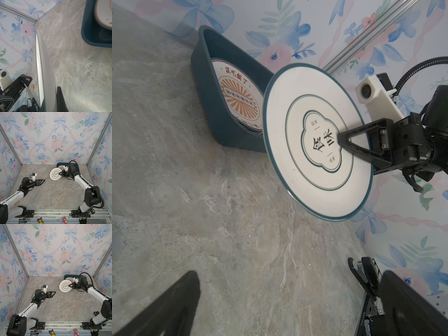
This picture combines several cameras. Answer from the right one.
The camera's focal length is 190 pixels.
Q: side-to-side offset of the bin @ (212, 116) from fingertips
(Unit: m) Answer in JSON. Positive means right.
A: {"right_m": -0.141}
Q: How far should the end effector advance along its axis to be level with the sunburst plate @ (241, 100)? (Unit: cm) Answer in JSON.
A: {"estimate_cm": 40.7}
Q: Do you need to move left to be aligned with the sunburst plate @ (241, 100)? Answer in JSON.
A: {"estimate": true}
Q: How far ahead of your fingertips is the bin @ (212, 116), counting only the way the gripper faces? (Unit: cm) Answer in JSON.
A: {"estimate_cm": 29.1}
